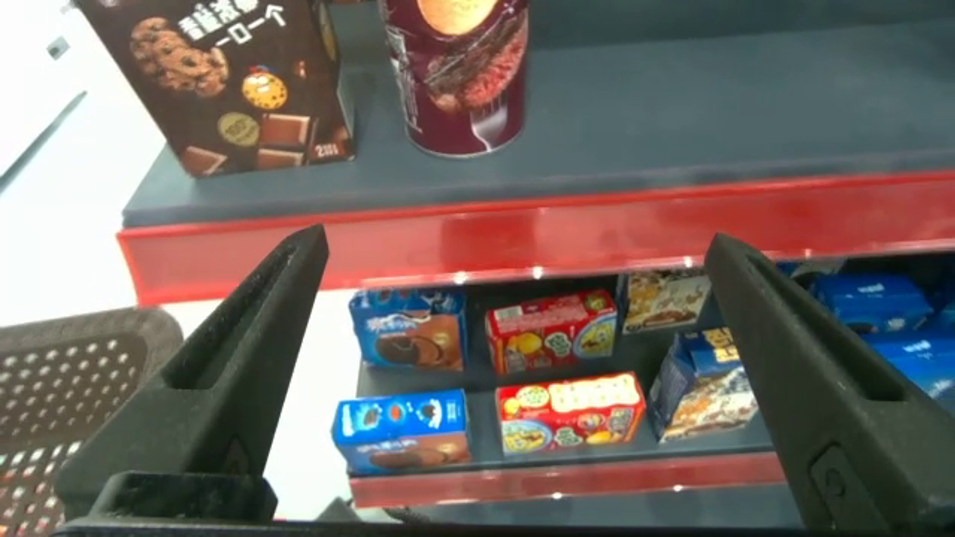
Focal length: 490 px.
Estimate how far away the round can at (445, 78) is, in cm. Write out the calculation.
True span ~ 6.2 cm
Opposite edges: (396, 78), (524, 78)
Span in pixels = 524 - 396 = 128 px
Distance = focal length * true span / span in pixels = 490 * 6.2 / 128 = 23.7 cm
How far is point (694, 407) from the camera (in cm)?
51.0
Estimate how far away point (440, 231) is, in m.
0.24
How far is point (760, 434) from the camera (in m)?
0.56
